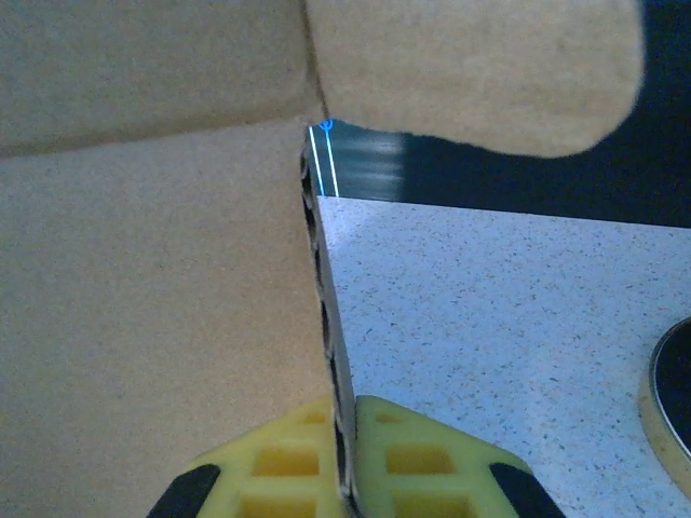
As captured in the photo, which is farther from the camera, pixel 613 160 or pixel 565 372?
pixel 613 160

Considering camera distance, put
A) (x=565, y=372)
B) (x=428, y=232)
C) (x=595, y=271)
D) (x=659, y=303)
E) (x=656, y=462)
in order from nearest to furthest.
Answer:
(x=656, y=462), (x=565, y=372), (x=659, y=303), (x=595, y=271), (x=428, y=232)

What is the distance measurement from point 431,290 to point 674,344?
15.5cm

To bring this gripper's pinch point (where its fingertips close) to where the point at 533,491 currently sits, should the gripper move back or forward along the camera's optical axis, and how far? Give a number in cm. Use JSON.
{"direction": "back", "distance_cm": 3.6}

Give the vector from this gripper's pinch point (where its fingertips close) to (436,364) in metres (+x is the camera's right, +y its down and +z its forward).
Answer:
(0.057, 0.032, 0.184)

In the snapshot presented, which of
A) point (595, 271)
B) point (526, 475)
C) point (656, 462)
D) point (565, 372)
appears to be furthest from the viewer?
point (595, 271)

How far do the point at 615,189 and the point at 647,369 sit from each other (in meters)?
0.181

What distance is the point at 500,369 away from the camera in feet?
0.872

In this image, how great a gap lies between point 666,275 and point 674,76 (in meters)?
0.140

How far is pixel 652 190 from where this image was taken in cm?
34.0

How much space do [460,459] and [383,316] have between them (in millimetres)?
253

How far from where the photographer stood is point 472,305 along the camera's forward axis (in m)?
0.312

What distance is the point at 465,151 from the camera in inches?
15.13

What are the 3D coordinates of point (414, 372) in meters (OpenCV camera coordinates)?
(0.043, 0.071, 0.274)

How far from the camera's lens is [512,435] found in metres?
0.232

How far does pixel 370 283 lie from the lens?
35.1 cm

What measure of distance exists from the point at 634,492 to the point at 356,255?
0.829 feet

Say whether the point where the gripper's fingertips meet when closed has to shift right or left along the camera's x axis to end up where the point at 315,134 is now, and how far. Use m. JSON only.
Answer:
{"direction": "left", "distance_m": 0.034}

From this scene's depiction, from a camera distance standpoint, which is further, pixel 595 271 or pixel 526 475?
pixel 595 271

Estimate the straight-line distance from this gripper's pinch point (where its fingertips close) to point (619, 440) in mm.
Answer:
200

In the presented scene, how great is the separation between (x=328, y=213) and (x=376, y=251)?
9.2cm

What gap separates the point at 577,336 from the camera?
277mm

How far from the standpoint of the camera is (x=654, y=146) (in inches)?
12.63

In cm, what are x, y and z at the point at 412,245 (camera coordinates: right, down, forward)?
(5.9, -1.6, 38.2)

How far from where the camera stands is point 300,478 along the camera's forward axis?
0.060 meters

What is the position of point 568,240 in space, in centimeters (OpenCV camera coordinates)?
(18.7, -2.0, 35.5)

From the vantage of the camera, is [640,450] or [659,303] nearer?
[640,450]
